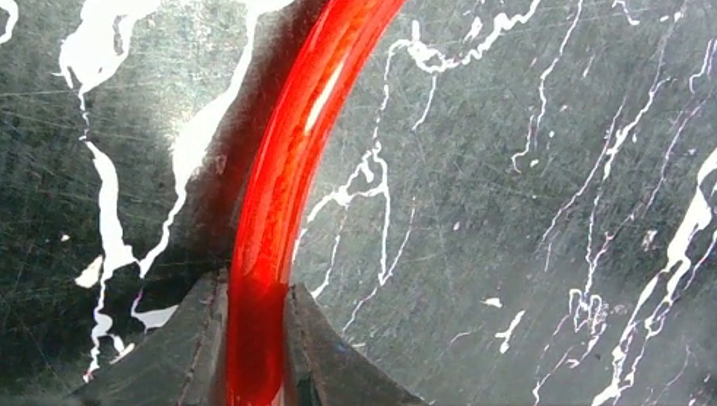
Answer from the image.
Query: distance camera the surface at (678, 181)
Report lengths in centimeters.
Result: 23.3 centimeters
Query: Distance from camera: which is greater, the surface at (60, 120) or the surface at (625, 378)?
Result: the surface at (625, 378)
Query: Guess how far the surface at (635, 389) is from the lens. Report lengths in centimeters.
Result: 28.0 centimeters
